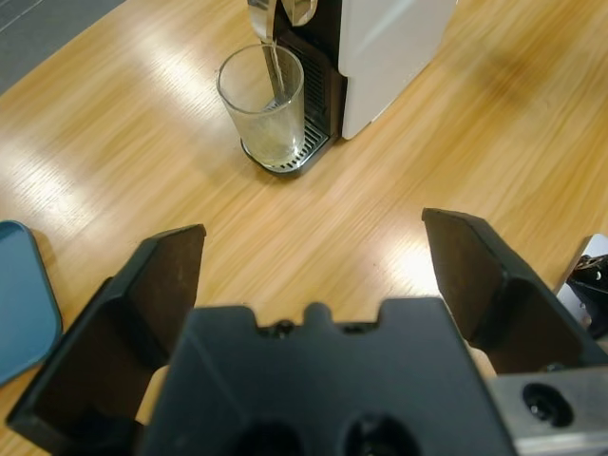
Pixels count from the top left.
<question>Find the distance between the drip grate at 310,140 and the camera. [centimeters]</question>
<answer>I'd say 31.0cm.</answer>
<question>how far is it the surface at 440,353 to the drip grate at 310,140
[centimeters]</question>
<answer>They're about 29.5cm apart.</answer>
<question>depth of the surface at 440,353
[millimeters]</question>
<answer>49mm or so.</answer>
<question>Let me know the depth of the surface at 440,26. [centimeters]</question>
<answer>Roughly 30.6cm.</answer>
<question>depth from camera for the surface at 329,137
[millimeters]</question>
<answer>About 312mm from the camera.</answer>
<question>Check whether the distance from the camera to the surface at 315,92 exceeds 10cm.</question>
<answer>yes</answer>
